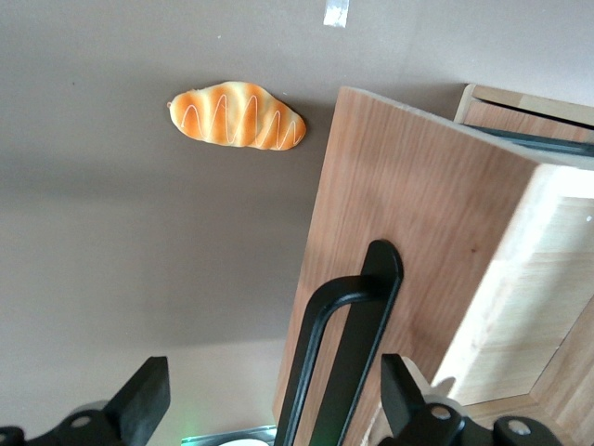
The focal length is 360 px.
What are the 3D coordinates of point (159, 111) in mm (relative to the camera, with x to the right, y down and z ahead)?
(-137, -114, 348)

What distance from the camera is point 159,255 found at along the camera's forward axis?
0.420 meters

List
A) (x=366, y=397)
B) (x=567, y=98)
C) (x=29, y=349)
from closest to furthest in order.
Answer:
1. (x=366, y=397)
2. (x=29, y=349)
3. (x=567, y=98)

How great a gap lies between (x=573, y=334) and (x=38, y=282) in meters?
0.566

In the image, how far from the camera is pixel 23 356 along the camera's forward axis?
43.0cm

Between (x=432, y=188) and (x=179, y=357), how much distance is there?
467 millimetres

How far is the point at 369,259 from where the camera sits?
0.179m

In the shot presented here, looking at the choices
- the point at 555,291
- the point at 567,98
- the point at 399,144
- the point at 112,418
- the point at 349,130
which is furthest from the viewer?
the point at 567,98

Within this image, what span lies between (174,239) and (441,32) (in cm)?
37.9

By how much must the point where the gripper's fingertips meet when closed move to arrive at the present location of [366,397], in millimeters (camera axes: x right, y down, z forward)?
(46, 35, 22)

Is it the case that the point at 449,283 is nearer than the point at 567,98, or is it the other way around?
the point at 449,283

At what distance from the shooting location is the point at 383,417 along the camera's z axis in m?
0.175

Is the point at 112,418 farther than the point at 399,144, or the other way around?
the point at 399,144

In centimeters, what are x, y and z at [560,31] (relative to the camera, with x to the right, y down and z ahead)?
(31.8, -24.1, 44.0)

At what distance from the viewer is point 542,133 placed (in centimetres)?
34.9

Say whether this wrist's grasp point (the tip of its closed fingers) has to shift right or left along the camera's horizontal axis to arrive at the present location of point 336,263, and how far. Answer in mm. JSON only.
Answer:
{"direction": "right", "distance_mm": 35}

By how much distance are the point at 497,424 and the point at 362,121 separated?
0.150 m

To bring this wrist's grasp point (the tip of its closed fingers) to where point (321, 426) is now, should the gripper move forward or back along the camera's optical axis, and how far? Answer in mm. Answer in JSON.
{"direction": "forward", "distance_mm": 57}

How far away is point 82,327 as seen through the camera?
0.435m

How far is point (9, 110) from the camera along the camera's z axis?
1.026 feet

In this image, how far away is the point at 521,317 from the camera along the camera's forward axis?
326 millimetres

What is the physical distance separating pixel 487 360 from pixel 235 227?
0.988 ft

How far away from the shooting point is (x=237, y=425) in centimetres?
61.4

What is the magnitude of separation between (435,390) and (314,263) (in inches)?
5.03

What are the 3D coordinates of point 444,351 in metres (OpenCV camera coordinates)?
(0.054, 0.046, 0.134)

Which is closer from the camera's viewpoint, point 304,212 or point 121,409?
point 121,409

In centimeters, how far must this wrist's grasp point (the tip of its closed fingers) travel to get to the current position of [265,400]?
50.3
